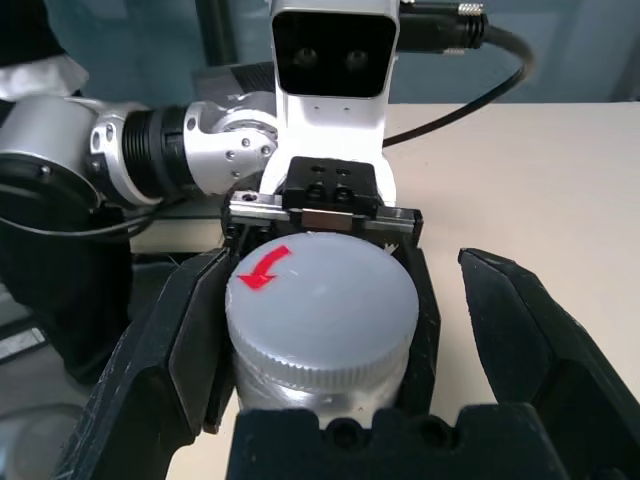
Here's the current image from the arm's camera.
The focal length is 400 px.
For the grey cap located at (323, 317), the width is 5cm.
